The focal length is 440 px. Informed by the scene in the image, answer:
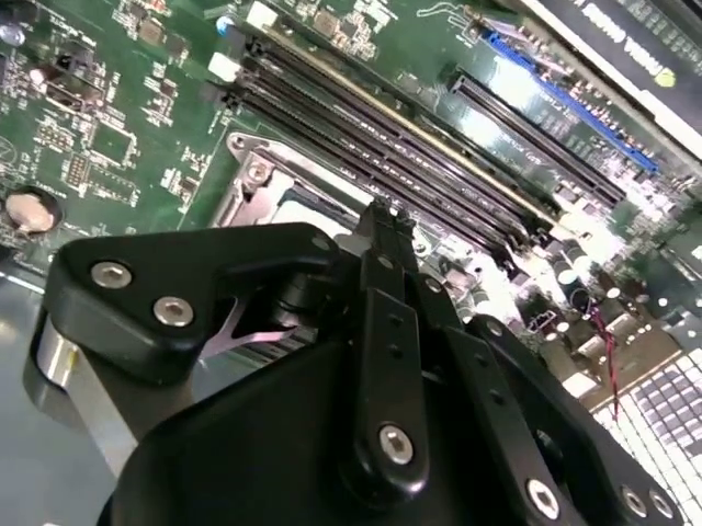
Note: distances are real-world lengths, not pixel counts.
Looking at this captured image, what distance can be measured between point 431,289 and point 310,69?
94 mm

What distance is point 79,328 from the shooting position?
0.068m

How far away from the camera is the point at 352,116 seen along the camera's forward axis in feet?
0.555

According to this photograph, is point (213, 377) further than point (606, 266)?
Yes

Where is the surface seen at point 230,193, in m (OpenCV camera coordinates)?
(-0.051, -0.029, 0.187)

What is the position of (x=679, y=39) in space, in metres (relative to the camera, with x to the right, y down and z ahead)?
(0.116, -0.078, 0.152)

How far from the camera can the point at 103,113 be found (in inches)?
6.85

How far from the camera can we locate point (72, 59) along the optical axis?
0.513ft

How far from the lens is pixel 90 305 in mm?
66

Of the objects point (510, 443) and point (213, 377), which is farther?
point (213, 377)

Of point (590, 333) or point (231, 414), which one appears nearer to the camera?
point (231, 414)

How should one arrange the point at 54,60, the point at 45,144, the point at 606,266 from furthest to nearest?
the point at 606,266 > the point at 45,144 > the point at 54,60

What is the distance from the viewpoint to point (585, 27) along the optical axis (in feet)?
0.305

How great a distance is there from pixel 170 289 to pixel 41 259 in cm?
18.5

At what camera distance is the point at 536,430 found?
3.70 inches

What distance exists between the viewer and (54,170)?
7.40 inches

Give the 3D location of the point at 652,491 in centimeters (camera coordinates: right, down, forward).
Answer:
(5.6, 4.3, 8.0)

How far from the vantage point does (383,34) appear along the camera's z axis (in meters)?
0.156

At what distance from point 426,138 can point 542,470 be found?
134 millimetres

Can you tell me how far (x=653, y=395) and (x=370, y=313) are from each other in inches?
7.08

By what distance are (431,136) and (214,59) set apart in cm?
8.5

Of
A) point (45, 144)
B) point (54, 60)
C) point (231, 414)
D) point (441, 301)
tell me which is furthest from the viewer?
point (45, 144)

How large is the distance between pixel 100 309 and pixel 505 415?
2.75 inches
